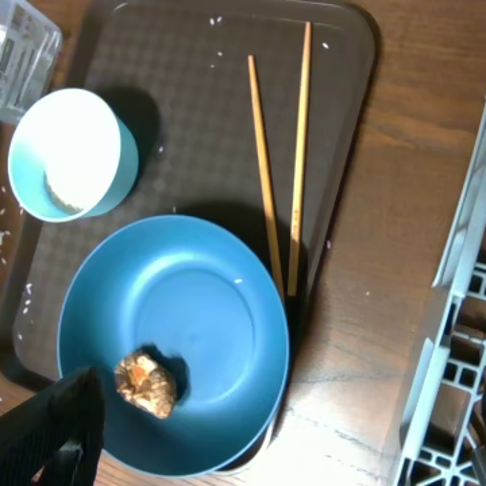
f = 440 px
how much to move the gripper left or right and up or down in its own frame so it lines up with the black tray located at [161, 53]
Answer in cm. Shift 13.4 cm to the left and 6.1 cm up.
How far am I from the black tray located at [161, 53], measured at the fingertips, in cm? 41.3 cm in a straight line.
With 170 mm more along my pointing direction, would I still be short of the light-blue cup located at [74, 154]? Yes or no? yes
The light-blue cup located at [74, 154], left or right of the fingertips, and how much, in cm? 21.6 cm to the left, roughly.
